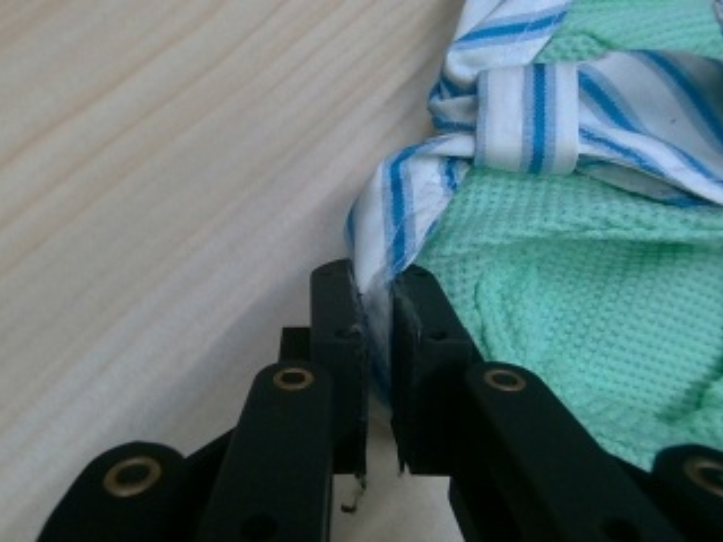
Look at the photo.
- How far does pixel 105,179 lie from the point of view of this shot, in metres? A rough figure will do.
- About 0.12 metres
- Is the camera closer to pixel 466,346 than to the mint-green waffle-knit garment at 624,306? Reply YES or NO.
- YES
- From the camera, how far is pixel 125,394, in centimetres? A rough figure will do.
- About 11 centimetres
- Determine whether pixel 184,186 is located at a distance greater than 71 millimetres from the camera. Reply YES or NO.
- YES
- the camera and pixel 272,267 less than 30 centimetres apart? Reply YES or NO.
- YES
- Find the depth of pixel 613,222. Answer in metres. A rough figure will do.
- About 0.10 metres
